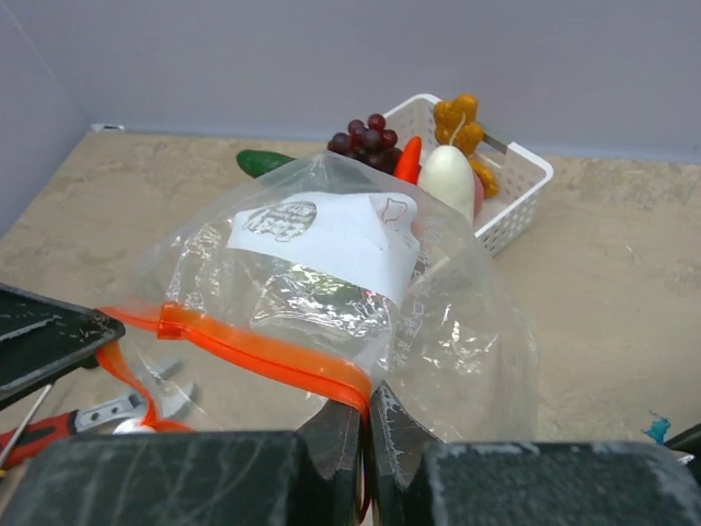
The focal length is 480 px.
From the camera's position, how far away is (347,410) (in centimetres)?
10.7

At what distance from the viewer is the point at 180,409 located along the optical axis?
0.479m

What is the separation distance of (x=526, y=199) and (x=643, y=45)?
21.6 centimetres

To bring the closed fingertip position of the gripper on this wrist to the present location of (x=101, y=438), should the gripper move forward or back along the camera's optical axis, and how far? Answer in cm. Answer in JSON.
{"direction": "back", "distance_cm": 11.1}

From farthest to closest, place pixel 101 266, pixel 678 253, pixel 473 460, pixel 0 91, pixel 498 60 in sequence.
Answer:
1. pixel 0 91
2. pixel 101 266
3. pixel 498 60
4. pixel 678 253
5. pixel 473 460

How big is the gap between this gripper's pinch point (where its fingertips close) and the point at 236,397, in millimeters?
370

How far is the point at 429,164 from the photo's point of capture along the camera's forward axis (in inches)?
17.60

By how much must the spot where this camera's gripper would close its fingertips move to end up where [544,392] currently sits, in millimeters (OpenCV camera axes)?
(179, 85, 293)

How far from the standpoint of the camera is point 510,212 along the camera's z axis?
0.471m

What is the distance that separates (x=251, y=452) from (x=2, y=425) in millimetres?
617

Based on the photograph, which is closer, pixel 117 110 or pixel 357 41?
pixel 357 41

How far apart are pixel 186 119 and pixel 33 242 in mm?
283

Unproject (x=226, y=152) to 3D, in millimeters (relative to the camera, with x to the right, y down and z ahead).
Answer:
(-185, -164, 721)

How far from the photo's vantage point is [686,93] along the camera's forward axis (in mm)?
521

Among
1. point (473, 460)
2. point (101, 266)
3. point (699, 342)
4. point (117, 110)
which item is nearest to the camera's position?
point (473, 460)

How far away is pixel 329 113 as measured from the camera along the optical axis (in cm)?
68.1

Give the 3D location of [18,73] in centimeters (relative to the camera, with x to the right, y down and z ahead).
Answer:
(-48.1, -27.4, 70.8)

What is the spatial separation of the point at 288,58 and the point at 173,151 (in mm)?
243

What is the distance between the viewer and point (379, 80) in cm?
61.6

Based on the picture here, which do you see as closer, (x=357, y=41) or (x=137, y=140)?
(x=357, y=41)

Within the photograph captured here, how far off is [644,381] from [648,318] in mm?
70

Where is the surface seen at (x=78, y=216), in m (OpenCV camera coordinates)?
(-0.386, -0.066, 0.690)

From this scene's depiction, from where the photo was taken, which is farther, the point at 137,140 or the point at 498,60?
the point at 137,140

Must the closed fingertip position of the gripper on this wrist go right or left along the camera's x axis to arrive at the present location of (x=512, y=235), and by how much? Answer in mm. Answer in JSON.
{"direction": "right", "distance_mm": 178}

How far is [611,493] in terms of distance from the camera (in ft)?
0.100

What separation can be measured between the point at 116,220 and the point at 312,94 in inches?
12.69

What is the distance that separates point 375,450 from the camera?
0.274 feet
